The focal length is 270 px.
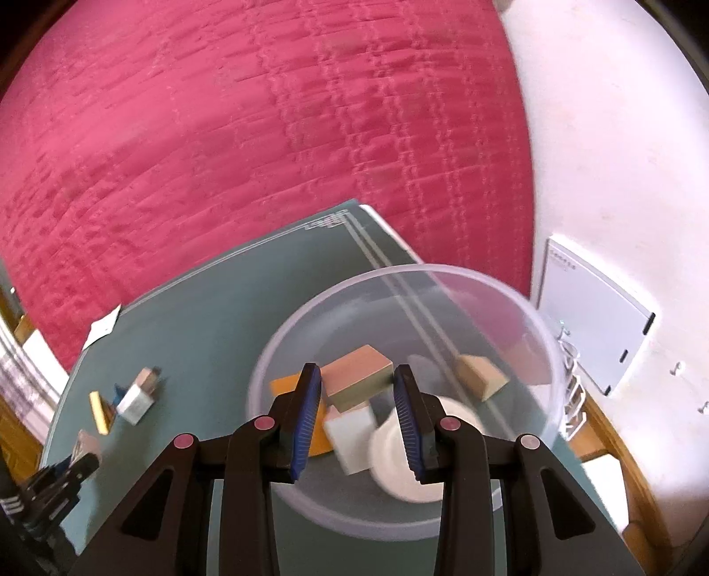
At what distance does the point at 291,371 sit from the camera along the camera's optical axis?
0.724 feet

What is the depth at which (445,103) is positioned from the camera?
0.45 m

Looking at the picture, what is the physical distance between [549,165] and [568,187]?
0.08 metres

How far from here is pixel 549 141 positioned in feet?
1.57

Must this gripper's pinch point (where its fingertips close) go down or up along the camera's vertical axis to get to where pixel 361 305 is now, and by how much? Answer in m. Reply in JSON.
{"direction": "up", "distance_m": 0.032}

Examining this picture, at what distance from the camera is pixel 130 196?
41.2cm

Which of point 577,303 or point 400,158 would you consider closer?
point 400,158

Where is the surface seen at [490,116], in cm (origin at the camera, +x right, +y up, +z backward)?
(31.5, 42.9, -47.6)

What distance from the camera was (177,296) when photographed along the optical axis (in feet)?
1.47

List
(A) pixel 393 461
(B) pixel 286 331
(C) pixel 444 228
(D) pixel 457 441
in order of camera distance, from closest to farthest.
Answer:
(D) pixel 457 441, (A) pixel 393 461, (B) pixel 286 331, (C) pixel 444 228

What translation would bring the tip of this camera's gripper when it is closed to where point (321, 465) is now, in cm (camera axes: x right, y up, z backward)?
(-2.5, -7.7, -3.4)

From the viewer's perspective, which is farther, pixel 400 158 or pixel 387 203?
pixel 387 203

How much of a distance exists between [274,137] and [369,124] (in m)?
0.19

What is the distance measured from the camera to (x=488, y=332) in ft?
0.70

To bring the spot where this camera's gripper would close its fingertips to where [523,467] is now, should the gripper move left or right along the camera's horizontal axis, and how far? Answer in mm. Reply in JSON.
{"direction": "right", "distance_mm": 46}

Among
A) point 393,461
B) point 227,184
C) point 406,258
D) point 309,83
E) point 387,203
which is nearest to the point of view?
point 393,461

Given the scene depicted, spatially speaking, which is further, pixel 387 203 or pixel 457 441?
pixel 387 203

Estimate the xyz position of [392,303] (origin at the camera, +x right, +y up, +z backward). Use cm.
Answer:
(3.6, -0.3, -26.4)

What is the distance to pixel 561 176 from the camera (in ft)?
1.65

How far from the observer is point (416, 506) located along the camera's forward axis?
125mm

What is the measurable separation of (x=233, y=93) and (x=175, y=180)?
0.21m

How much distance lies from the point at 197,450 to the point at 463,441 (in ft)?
0.26

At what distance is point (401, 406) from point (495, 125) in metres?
0.68

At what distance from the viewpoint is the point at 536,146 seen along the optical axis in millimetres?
530

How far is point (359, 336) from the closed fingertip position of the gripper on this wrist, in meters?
0.12

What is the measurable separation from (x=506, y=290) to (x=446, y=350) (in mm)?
70

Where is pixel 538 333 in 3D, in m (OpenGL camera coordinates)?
(0.129, -0.023, -0.161)
